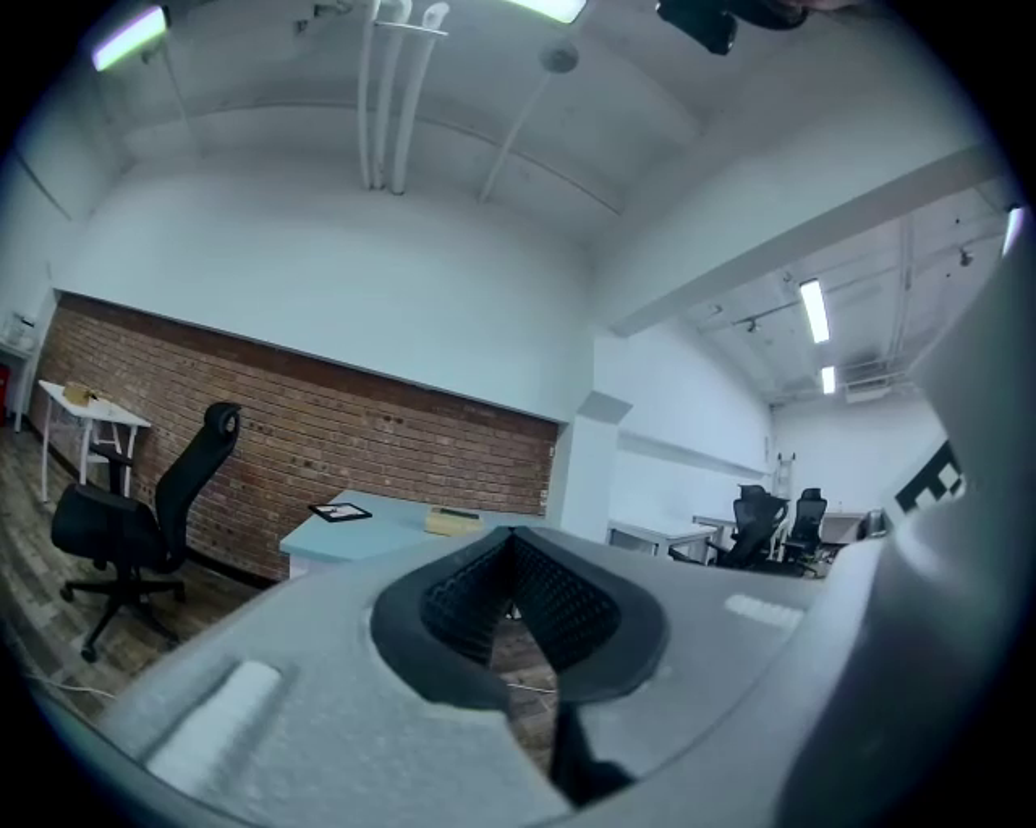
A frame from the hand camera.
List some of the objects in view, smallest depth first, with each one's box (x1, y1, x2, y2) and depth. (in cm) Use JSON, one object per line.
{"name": "black tablet", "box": [308, 503, 372, 522], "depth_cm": 74.2}
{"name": "white desk", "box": [280, 490, 544, 577], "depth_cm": 83.8}
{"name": "yellow box", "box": [426, 508, 482, 537], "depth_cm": 87.0}
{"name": "white desk", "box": [609, 521, 715, 556], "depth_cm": 135.0}
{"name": "white desk", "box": [693, 514, 737, 545], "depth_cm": 259.6}

